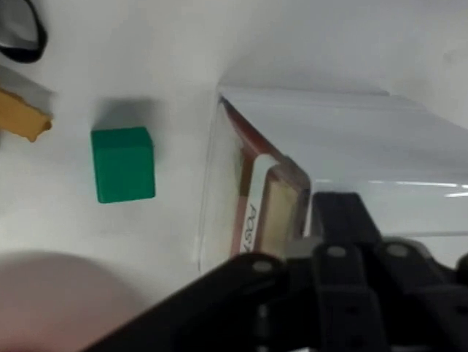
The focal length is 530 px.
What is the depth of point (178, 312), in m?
0.103
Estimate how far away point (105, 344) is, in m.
0.095
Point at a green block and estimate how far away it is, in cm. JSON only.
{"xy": [121, 145], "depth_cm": 27.0}
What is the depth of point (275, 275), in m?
0.117
